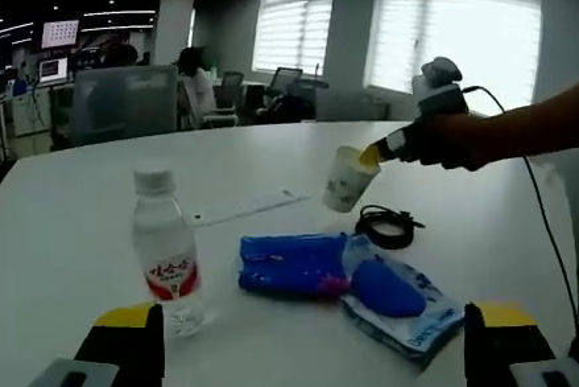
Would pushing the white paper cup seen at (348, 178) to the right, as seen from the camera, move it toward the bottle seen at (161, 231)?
No.
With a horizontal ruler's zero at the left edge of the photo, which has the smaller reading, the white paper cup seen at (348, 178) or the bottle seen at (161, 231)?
The bottle.
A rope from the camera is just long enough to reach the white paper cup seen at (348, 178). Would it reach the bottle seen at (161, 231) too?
Yes.
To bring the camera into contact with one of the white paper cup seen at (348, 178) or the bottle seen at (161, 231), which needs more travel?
The white paper cup.
